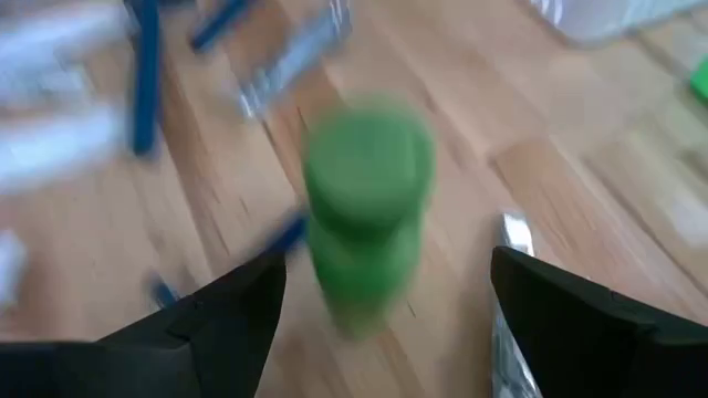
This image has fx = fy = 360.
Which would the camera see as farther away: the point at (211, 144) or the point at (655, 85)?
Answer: The point at (655, 85).
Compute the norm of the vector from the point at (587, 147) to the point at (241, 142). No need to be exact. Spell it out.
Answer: Seventeen centimetres.
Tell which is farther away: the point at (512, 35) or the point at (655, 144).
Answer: The point at (512, 35).
